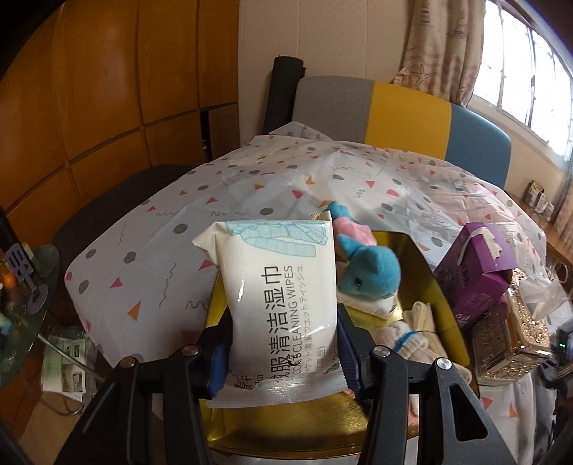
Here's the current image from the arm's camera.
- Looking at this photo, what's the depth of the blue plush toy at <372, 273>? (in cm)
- 21.6 centimeters.
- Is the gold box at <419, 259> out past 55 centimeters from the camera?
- No.
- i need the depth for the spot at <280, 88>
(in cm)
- 95.0 centimeters.
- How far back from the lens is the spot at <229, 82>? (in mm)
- 1079 millimeters.
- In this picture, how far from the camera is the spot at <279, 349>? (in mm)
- 96 millimeters.
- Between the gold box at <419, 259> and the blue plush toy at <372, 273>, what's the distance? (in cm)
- 12.6 centimeters.
